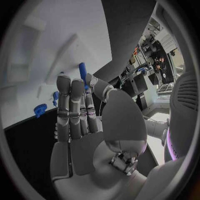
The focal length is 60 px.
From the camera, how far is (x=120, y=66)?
322 millimetres

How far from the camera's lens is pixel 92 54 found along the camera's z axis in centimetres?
11.8

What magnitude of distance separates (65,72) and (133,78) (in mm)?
1154

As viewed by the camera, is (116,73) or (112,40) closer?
(112,40)

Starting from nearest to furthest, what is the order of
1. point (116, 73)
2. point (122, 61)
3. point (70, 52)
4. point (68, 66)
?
point (70, 52) → point (68, 66) → point (122, 61) → point (116, 73)

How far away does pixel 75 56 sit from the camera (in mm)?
96

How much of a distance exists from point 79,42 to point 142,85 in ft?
3.852

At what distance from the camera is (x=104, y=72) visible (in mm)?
282

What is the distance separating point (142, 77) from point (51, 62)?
4.028ft

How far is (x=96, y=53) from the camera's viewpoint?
0.406 ft

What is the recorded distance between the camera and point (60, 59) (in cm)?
7.8

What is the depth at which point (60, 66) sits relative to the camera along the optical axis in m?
0.093

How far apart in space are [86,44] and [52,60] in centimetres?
6.7

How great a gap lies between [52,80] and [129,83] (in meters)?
1.183

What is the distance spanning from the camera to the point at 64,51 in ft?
0.230

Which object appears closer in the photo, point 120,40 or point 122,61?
point 120,40

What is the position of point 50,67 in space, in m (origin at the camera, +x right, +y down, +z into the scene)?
(-0.090, -0.049, 0.076)

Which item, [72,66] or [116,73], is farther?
[116,73]

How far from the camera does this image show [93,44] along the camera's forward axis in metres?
0.093

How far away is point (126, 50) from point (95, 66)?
0.136m

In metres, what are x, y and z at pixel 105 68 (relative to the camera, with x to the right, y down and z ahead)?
(0.032, -0.115, 0.245)

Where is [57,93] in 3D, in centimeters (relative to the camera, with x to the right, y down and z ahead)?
(-13.2, -1.5, 15.2)

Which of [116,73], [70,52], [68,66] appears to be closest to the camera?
[70,52]
